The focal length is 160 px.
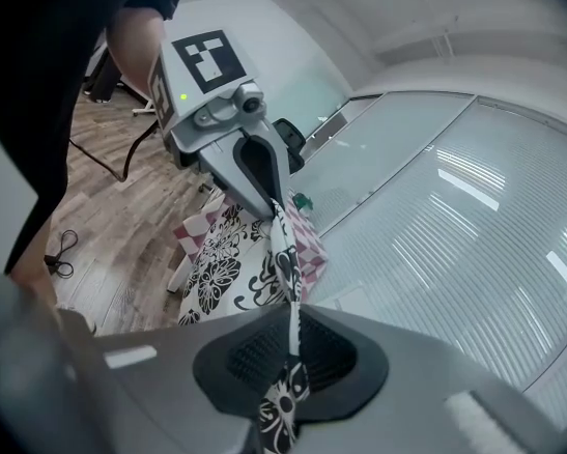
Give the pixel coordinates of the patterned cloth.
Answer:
[226, 262]

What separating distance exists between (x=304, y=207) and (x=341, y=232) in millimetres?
289

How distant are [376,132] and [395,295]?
51.99 inches

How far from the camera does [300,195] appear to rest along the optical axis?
108.1 centimetres

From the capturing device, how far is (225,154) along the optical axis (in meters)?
0.138

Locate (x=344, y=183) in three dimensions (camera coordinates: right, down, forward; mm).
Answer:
(452, -322, 1083)

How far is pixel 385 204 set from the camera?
0.747 meters

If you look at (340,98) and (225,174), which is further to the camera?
(340,98)

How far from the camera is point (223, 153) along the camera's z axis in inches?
5.39

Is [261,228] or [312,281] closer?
[261,228]

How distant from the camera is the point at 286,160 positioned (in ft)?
0.581

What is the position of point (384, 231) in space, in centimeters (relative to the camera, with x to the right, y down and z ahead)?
(49.6, 2.3, 68.1)

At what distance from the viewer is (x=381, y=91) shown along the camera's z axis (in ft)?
4.578

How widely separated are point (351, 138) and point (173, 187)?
6.016ft

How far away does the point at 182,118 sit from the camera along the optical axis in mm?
101

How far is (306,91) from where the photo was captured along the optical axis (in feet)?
6.561

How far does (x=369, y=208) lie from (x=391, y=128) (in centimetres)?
84.5

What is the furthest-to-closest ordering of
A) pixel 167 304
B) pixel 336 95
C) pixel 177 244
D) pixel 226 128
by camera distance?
pixel 336 95
pixel 177 244
pixel 167 304
pixel 226 128
